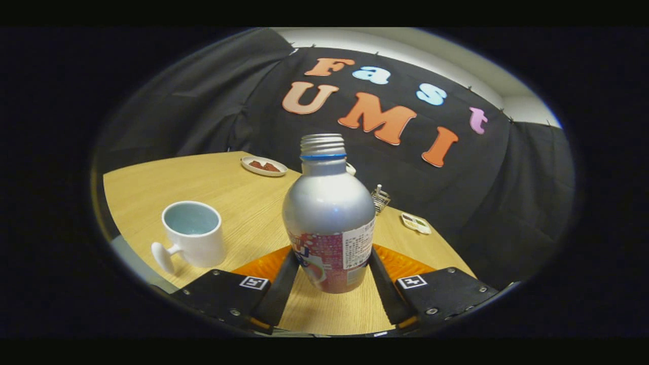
Checking: how far is point column 367, row 94 from the bottle near column 329, row 218, in centimetres? Tell me briefly.
Answer:
Close to 94.5 centimetres.
What depth would a depth sensor at the camera report for the wooden worktop near column 228, row 187, in centimetres? Tell me briefly.
Answer:
42.2 centimetres.
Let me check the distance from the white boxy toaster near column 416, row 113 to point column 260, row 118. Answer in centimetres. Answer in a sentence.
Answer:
I don't see the white boxy toaster anywhere in the frame.
Give a pixel on a small white tray, and its distance along the optical axis in centimetres.
Answer:
column 416, row 223, 71.1 centimetres
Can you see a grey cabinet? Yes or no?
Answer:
No.
